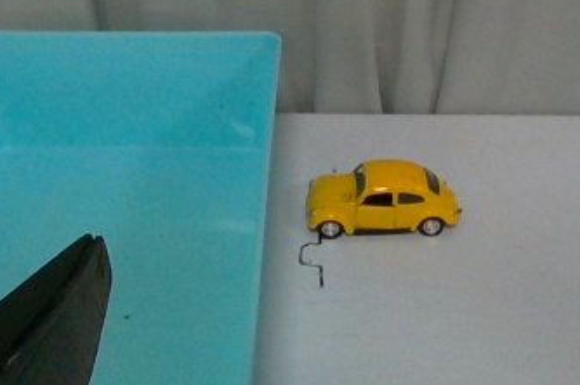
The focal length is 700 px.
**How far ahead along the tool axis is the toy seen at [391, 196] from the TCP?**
about 29.0 cm

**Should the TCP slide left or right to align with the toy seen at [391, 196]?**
right

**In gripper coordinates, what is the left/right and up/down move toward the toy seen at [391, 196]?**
4.2 cm to the right / 22.2 cm down

